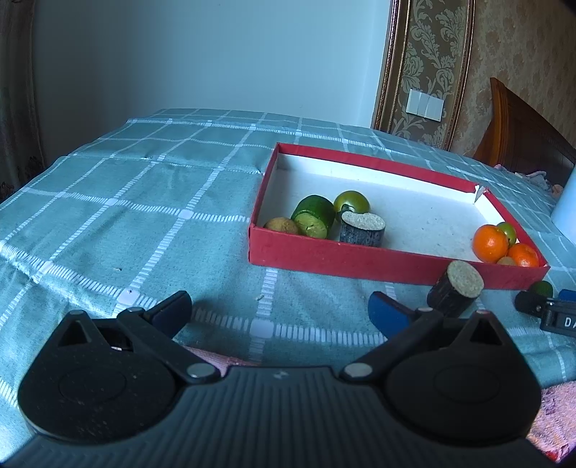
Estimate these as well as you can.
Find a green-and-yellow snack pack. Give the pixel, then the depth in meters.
Green-and-yellow snack pack not visible.
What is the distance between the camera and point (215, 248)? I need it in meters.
0.205 metres.
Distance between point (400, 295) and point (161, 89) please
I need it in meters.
0.876 metres.
